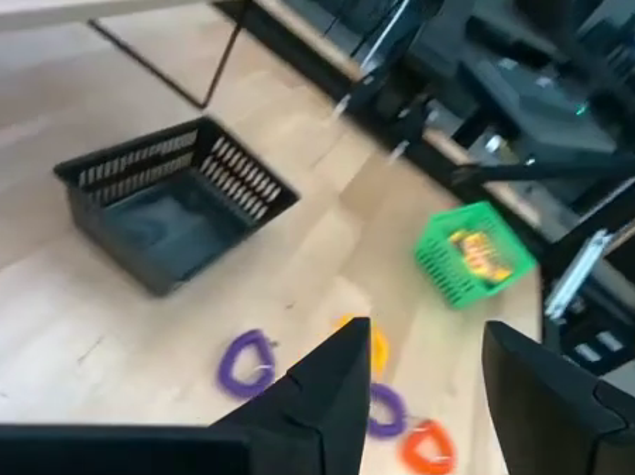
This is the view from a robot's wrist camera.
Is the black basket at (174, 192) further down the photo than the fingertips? No.
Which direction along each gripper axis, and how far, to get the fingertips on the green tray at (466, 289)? 3.4 inches right, 6.2 inches down and 15.3 inches forward.
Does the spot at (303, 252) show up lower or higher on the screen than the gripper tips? Higher.
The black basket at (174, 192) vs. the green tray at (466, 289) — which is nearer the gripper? The black basket.
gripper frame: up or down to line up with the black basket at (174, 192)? Down.
